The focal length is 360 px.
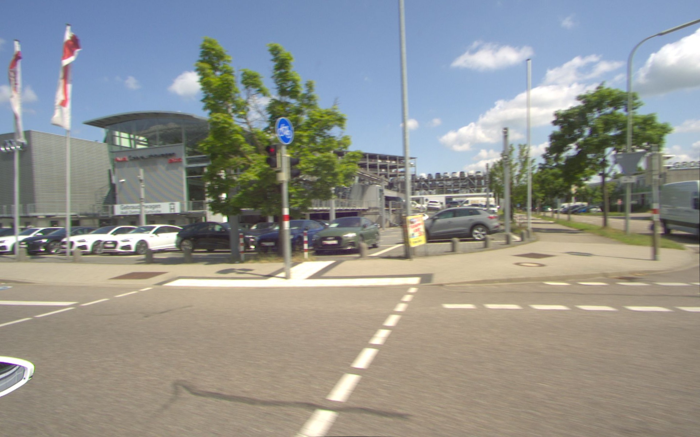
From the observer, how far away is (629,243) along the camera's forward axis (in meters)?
14.3

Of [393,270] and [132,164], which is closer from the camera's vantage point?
[393,270]

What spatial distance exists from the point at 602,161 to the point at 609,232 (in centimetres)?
395

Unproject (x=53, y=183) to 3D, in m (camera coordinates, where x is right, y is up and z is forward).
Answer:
(-35.45, 4.80, 42.68)

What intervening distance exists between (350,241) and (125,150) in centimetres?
3431

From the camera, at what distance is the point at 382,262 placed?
10292 millimetres

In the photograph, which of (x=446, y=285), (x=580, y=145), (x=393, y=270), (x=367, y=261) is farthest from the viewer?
(x=580, y=145)

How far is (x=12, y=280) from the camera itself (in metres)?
9.98

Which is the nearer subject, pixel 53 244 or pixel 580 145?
pixel 53 244

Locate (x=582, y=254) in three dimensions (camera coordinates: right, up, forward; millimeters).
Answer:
(7561, -923, 11690)

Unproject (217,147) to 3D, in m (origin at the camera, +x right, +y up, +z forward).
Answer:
(-4.11, 2.31, 11.10)

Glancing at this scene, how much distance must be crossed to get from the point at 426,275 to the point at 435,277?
234 mm

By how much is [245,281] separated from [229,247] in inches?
333

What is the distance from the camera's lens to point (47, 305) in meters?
6.69

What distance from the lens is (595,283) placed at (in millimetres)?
7551

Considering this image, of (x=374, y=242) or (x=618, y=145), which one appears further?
(x=618, y=145)

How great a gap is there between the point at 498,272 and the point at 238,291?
19.8ft

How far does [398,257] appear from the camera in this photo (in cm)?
1113

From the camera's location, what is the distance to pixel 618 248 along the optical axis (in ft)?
43.4

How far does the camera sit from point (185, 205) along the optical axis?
3496 cm

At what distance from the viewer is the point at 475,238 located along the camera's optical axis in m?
16.8

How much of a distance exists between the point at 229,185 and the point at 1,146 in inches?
1960

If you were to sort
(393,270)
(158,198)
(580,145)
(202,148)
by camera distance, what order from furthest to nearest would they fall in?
1. (158,198)
2. (580,145)
3. (202,148)
4. (393,270)
